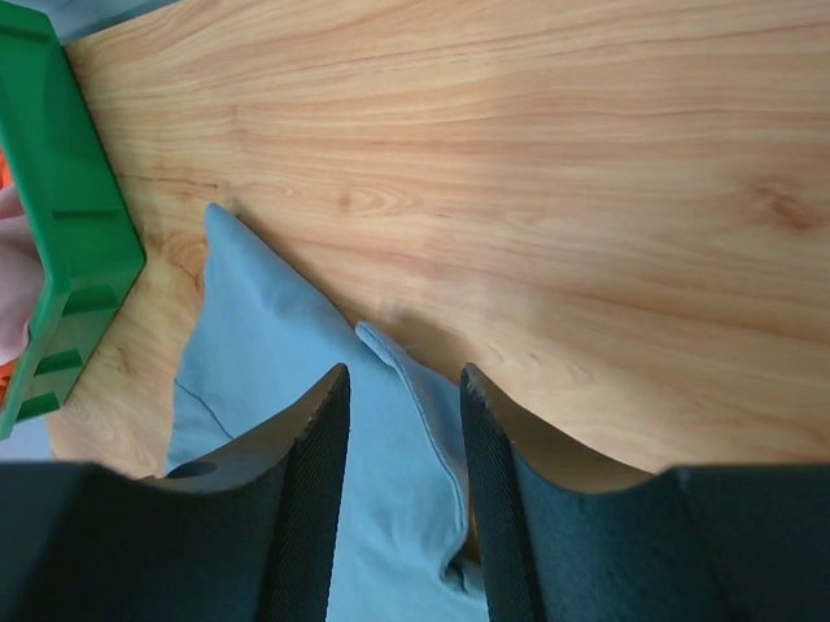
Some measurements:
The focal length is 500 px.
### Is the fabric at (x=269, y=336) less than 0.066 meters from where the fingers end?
No

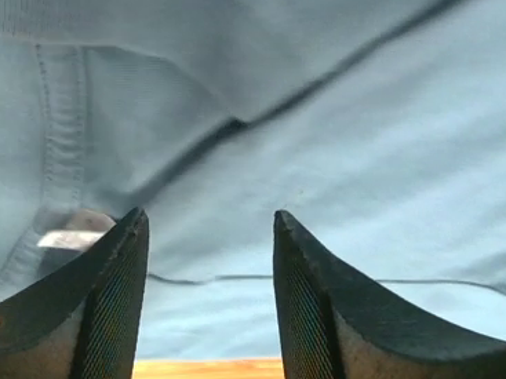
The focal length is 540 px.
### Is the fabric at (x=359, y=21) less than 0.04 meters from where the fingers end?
No

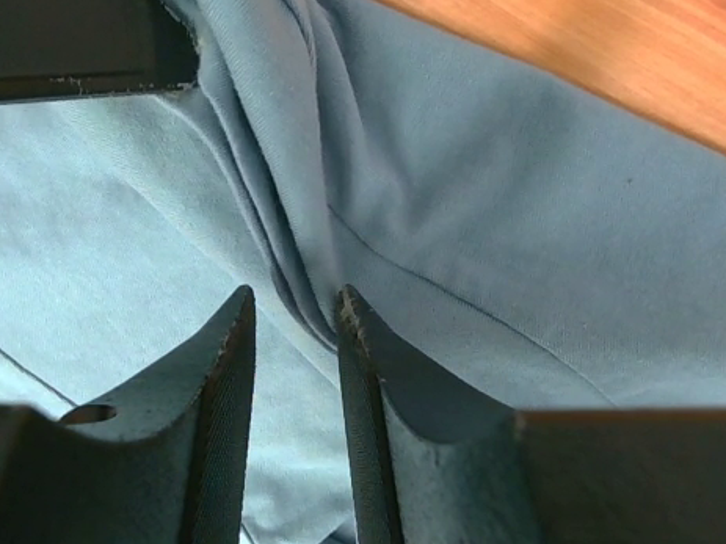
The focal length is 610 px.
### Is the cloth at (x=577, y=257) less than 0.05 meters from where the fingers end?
No

